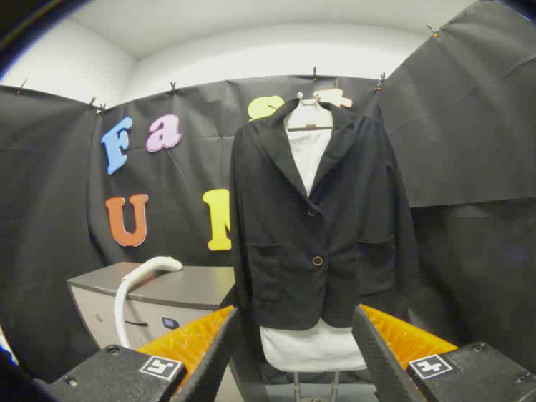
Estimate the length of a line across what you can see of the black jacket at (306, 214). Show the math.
Real size ≈ 45.0 cm
Edge pixels: (230, 223), (407, 203)
Apparent size = √((407 - 230)² + (223 - 203)²) = 178 px
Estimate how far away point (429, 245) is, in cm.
78.8
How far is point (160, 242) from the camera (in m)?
0.958
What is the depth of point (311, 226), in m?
0.516
